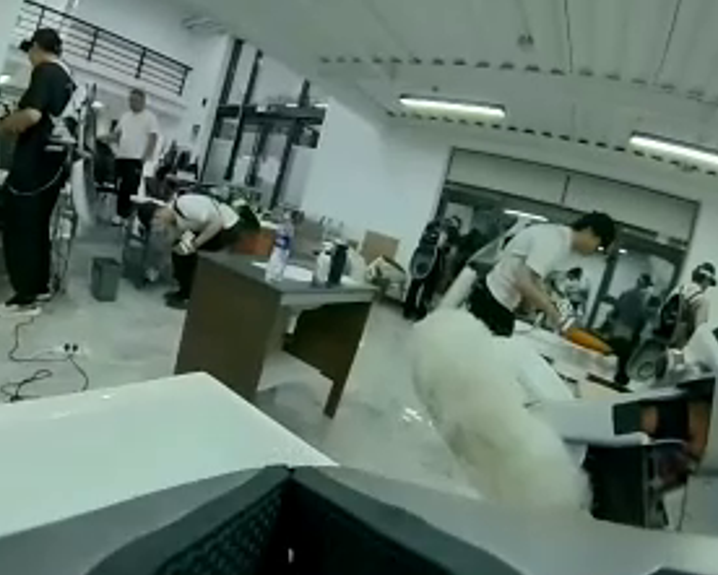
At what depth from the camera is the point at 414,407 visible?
254.1cm

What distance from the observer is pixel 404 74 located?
402.5cm

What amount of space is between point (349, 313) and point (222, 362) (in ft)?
2.366

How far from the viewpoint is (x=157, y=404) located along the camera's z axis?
727mm

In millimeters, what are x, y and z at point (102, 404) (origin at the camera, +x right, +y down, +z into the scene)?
(-483, 232, 634)

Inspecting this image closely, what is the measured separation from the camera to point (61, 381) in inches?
56.61

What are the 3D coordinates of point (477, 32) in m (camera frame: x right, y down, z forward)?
(1.046, -2.085, 2.919)

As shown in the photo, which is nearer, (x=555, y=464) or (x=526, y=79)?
(x=555, y=464)

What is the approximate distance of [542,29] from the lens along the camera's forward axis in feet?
8.553

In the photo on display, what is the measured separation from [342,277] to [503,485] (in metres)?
1.514

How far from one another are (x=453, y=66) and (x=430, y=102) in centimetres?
44.2

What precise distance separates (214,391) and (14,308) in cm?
188.5

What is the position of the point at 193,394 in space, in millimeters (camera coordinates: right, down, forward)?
(-367, 246, 816)

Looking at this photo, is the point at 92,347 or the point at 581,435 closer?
the point at 581,435

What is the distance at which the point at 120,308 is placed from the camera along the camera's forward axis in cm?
245.2

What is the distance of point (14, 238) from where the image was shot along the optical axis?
5.511ft

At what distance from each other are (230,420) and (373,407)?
1.659 metres

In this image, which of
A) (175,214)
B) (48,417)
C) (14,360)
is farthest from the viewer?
(175,214)

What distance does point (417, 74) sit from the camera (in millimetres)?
3952

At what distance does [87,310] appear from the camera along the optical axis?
2194mm

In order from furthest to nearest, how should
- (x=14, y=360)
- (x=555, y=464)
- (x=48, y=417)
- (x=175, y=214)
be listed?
(x=175, y=214) → (x=14, y=360) → (x=48, y=417) → (x=555, y=464)

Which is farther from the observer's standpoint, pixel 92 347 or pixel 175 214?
pixel 175 214

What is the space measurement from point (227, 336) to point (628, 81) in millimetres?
3717
